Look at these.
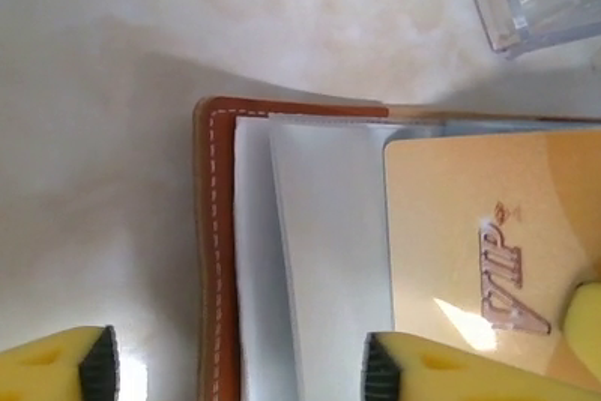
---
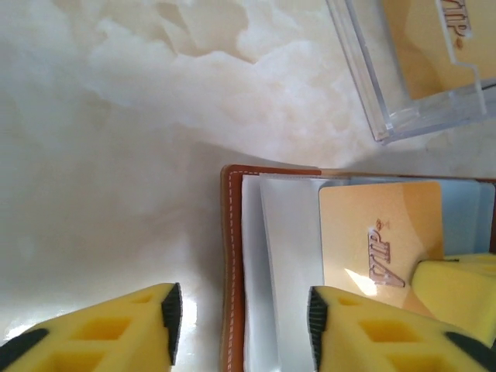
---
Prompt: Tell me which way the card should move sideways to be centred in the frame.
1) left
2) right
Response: 1

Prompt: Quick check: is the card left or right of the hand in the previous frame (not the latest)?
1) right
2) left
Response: 1

